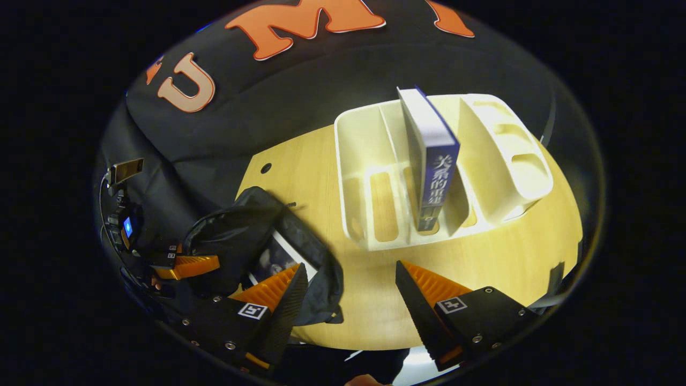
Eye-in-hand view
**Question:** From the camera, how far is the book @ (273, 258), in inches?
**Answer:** Roughly 13.1 inches from the viewpoint.

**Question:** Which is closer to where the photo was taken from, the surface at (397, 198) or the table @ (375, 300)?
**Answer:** The table @ (375, 300) is closer.

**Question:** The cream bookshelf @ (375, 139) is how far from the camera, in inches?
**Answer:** That's 13.1 inches.

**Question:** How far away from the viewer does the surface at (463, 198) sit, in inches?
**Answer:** Around 7.5 inches.

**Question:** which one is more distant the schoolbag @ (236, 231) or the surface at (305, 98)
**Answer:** It's the surface at (305, 98).

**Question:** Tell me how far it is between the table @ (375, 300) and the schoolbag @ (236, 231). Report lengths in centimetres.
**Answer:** Approximately 27.9 centimetres.

